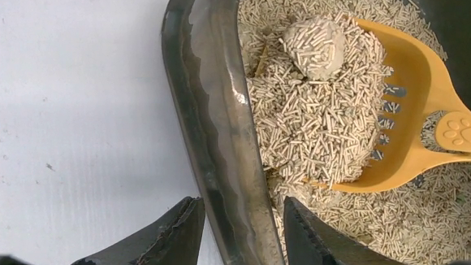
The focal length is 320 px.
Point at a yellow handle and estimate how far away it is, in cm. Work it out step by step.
Location: (462, 132)
Opposite edges: (464, 151), (470, 114)
Apparent size = √((470 - 464)² + (151 - 114)²) = 37 px
Physical size ≈ 2.1 cm
Distance from the camera = focal length · physical size / apparent size = 320 · 2.1 / 37 = 18.2 cm
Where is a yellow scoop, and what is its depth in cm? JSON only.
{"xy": [421, 74], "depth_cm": 19.6}
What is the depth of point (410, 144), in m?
0.191
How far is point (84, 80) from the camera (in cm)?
22.8
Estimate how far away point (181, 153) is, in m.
0.241
